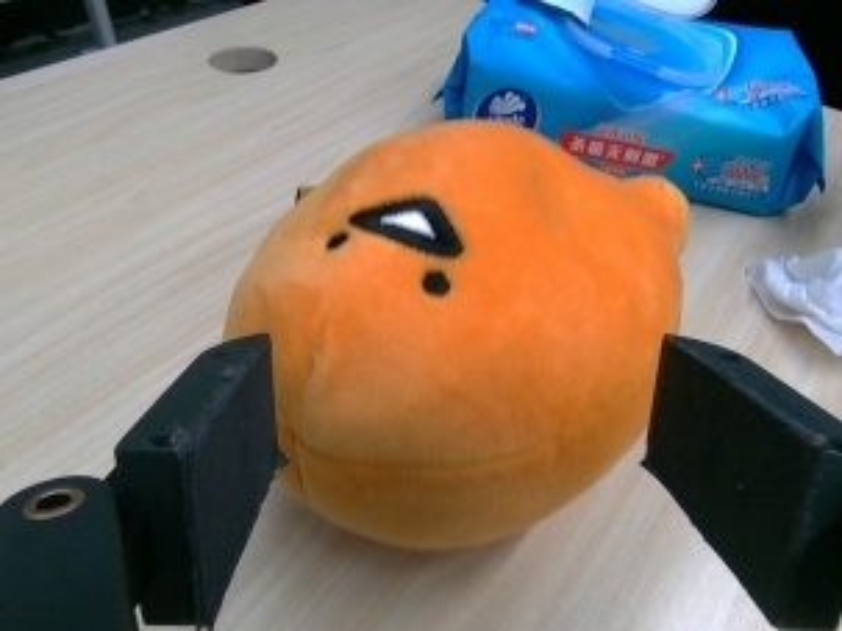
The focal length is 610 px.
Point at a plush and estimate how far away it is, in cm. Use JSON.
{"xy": [462, 346], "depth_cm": 12.5}
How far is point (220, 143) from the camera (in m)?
0.356
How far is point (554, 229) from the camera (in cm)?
14.5
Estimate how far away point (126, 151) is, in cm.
34.3
